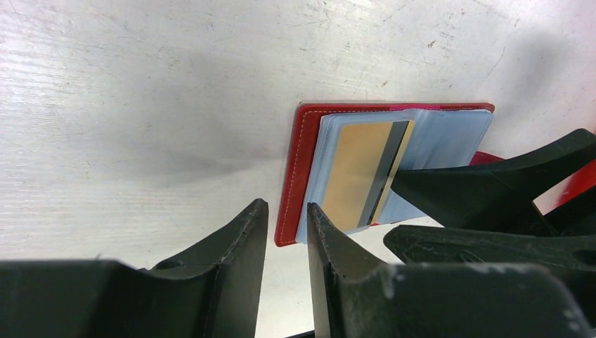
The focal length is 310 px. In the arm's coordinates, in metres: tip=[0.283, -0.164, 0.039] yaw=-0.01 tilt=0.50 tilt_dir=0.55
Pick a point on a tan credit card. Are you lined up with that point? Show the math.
Tan credit card: at (371, 142)
Spot straight below the gripper: (264, 171)
Error right in the image ≈ 0.065 m
Error up in the image ≈ 0.010 m
Image right, in the arm's axes = (cos(yaw), sin(yaw)) = (cos(-0.01), sin(-0.01)) = (1.000, -0.010)
Image up, in the arm's axes = (-sin(yaw), cos(yaw)) = (0.010, 1.000)
Move = error right × image right + error up × image up = 0.065 × (1.000, -0.010) + 0.010 × (0.010, 1.000) = (0.065, 0.009) m
Target = tip + move = (0.283, -0.164) + (0.065, 0.009) = (0.348, -0.155) m
Length of the move = √(0.065² + 0.009²) = 0.066 m
Lined up (within 0.02 m)? 0.066 ≥ 0.02, so no
